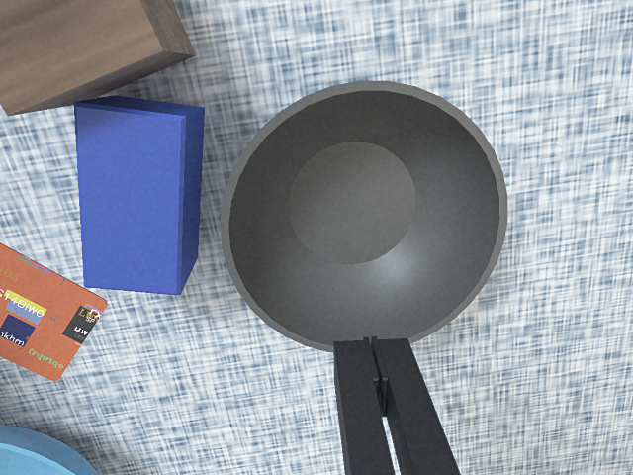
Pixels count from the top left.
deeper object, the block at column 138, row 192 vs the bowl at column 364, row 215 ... The bowl.
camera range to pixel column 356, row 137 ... 0.176 m.
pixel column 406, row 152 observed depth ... 0.178 m.
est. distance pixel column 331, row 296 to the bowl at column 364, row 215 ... 0.038 m.
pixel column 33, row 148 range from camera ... 0.174 m.
